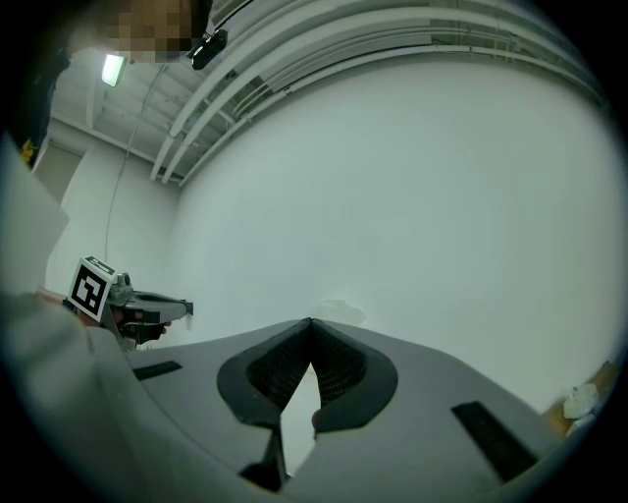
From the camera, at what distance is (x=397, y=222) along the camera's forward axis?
380mm

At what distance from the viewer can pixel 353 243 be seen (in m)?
0.428

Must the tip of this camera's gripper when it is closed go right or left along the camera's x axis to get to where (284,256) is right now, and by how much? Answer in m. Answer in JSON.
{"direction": "left", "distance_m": 0.103}

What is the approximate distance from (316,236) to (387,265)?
0.239 meters

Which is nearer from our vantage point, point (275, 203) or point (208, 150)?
point (275, 203)

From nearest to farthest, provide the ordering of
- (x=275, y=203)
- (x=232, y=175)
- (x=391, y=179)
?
1. (x=391, y=179)
2. (x=275, y=203)
3. (x=232, y=175)

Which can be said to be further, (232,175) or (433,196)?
(232,175)

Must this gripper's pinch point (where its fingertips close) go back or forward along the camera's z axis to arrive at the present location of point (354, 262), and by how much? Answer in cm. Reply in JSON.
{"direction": "forward", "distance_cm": 30.8}

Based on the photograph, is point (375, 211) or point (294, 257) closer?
point (375, 211)

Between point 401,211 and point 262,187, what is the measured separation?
24.76 inches

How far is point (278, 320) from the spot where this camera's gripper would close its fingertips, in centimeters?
45.3

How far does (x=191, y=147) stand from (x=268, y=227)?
6.132 feet

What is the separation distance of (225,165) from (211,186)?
0.209 metres

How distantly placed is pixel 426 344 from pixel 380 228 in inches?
13.18

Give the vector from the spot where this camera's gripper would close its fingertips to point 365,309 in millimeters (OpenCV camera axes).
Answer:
(147, 111, 266)

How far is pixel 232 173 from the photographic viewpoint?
899 mm

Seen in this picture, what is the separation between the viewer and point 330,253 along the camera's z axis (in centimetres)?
45.6

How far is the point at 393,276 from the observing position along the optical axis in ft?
1.175

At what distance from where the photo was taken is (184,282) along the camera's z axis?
0.958 metres

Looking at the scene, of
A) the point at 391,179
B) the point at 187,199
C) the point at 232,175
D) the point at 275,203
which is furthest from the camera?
the point at 187,199

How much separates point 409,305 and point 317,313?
0.263 meters

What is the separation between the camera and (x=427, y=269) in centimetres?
32.1

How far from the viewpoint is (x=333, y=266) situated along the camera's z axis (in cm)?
44.3

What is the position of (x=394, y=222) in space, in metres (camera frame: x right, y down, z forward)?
(0.228, -0.076, 0.383)

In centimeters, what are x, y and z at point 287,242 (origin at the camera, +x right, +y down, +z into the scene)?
(-10.0, -2.8, 54.2)

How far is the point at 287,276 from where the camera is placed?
0.511 m

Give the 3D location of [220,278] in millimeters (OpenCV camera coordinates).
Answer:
(-501, 155, 707)
